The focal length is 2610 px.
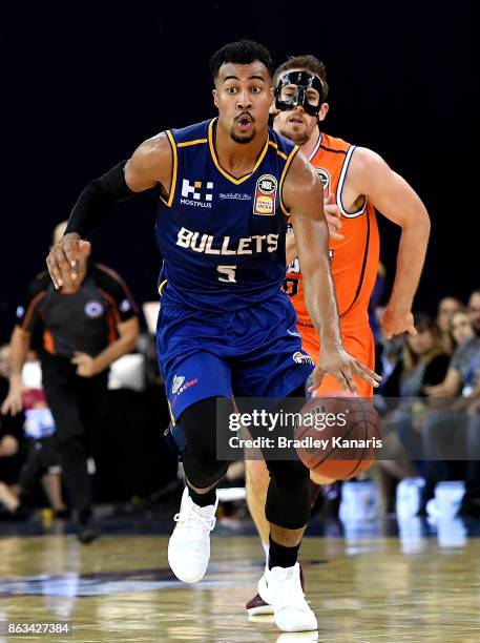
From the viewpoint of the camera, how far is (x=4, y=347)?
2308 centimetres

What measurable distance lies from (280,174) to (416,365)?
38.5 feet

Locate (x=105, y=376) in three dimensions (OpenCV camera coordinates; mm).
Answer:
(-940, 386, 18250)

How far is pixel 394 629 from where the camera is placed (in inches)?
335

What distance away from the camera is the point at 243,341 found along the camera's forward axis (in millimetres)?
9109

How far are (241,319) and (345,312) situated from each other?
233 centimetres

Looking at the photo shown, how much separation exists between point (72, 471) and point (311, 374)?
8711 mm

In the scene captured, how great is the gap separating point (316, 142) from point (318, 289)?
2.67 metres

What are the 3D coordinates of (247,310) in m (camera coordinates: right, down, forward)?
(0.03, -0.04, 9.23)

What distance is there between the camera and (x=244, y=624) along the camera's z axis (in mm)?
9172

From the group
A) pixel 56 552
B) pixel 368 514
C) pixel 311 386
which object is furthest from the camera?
pixel 368 514

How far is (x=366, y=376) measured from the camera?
8.18 meters

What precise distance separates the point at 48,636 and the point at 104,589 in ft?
9.81

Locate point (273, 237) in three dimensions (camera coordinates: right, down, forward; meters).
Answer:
(0.12, -0.29, 9.08)

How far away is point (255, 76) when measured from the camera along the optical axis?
29.5ft

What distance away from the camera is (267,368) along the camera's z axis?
9.11 m

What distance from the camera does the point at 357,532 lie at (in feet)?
57.8

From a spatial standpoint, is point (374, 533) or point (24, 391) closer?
point (374, 533)

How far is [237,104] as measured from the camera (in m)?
8.95

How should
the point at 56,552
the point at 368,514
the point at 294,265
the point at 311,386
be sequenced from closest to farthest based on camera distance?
the point at 311,386 → the point at 294,265 → the point at 56,552 → the point at 368,514

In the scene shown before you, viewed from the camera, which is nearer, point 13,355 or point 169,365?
point 169,365

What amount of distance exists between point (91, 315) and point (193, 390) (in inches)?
378

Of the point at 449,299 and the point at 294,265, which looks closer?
the point at 294,265
